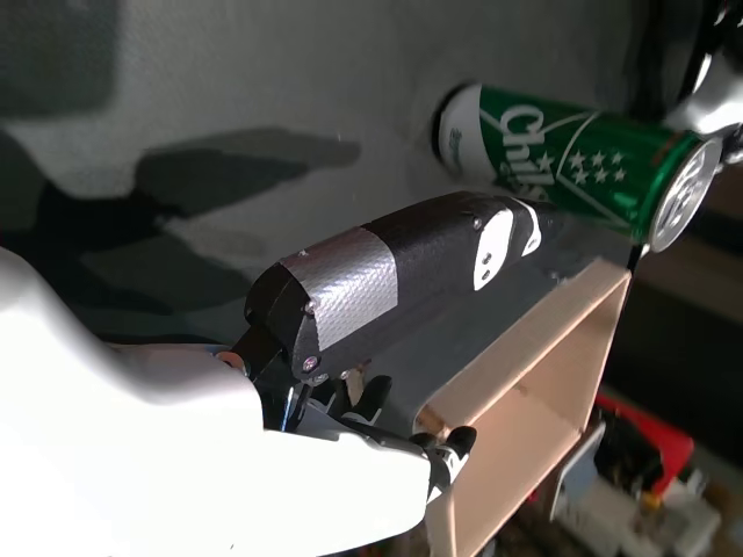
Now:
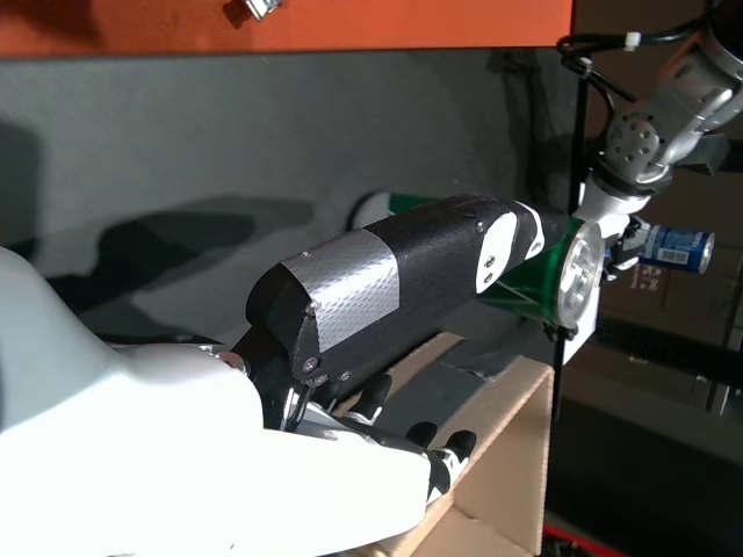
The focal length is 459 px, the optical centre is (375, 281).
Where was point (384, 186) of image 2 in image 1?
[478, 75]
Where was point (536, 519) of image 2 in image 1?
[589, 400]
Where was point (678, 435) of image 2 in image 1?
out of view
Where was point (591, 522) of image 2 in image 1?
[639, 393]
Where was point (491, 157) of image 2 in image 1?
[602, 30]
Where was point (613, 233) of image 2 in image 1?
[732, 123]
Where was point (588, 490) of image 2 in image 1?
[641, 365]
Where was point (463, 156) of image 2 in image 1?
[569, 32]
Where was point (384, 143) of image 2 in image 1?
[481, 26]
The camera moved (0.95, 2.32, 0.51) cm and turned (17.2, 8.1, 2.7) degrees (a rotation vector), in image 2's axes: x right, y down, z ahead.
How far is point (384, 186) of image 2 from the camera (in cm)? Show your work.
Same point in image 1: (478, 75)
Lens distortion: small
With the camera's turn undone = (478, 75) rotated by (-17.2, -8.1, -2.7) degrees = (400, 225)
Shift in y = 225 - 186 = 39 px
Pixels from centre = 225 - 281 = -56 px
Depth = (focal length * move down - pixels from centre * move ahead) / shift = (459 * 2.32 - (-56) * 0.51) / 39 = (1064.88 - (-28.56)) / 39 = 1093.44 / 39 = 28.0 cm
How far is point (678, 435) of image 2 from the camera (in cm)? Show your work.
Same point in image 1: out of view, so can't triangulate
Depth ≈ 218.2 cm
